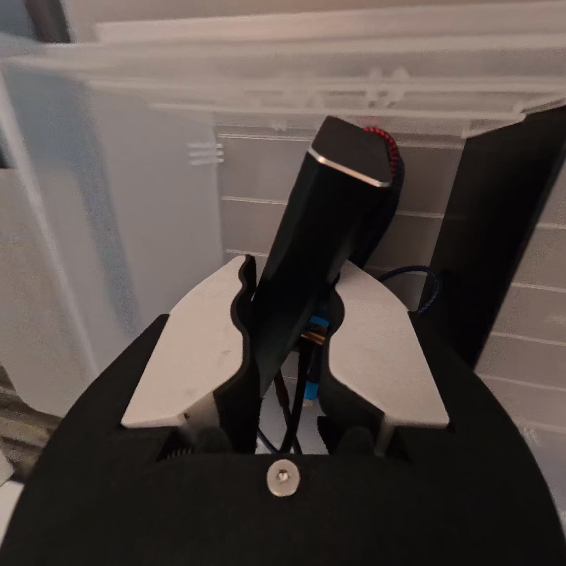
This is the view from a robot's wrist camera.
The distance from the camera to pixel x=312, y=189 is 0.08 meters.
Looking through the camera, pixel x=35, y=45 is about 0.16 meters away.
The 3D distance between pixel x=21, y=472 and pixel x=255, y=117 comes to 3.41 meters.
The range from the camera to pixel x=60, y=112 is 0.18 meters.
In camera coordinates, pixel x=21, y=472 has a depth of 2.37 meters.
The depth gap between pixel x=527, y=117 and the farther pixel x=514, y=295 is 0.08 meters.
Seen from the camera, pixel x=255, y=117 lies at a depth of 0.15 meters.
The real-world distance between pixel x=35, y=45 and pixel x=514, y=295 is approximately 0.31 meters.
